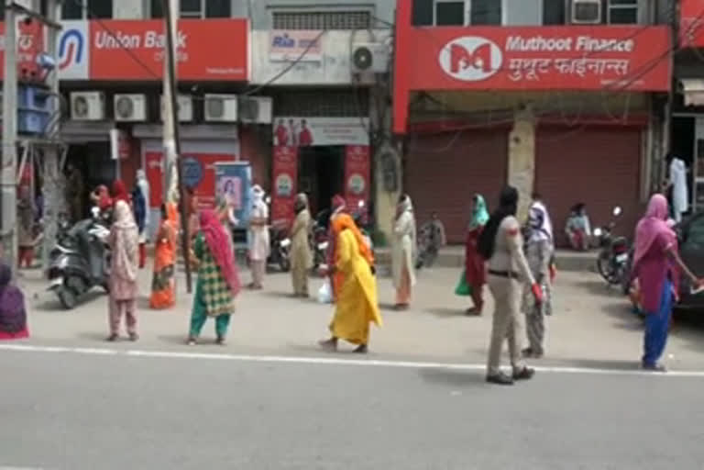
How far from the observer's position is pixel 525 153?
17.9 meters

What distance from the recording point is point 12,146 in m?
12.4

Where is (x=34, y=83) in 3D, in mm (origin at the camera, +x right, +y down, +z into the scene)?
(-4730, -2246, 13156)

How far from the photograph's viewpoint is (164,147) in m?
14.4

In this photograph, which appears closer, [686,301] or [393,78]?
[686,301]

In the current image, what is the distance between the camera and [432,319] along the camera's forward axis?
1155 cm

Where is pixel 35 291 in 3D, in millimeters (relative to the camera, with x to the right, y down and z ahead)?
(-4669, 831, 13023)

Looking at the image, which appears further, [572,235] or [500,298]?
[572,235]

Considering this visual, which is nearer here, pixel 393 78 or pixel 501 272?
pixel 501 272

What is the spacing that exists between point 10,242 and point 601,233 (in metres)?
10.0

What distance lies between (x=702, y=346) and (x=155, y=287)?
6.92m

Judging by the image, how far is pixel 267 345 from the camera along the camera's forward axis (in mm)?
9695

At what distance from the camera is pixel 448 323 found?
11.3m

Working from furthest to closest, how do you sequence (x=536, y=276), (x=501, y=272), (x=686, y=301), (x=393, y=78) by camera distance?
(x=393, y=78) > (x=686, y=301) > (x=536, y=276) > (x=501, y=272)

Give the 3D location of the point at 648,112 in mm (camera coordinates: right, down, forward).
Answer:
(5854, -2416, 17438)

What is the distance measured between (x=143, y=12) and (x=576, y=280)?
1057cm

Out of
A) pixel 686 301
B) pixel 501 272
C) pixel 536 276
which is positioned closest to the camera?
pixel 501 272

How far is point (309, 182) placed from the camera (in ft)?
61.5

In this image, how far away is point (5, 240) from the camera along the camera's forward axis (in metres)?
12.1

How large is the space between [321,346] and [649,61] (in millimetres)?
10071

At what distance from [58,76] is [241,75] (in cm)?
343

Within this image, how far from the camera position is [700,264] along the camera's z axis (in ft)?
35.9

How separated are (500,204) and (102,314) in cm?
596
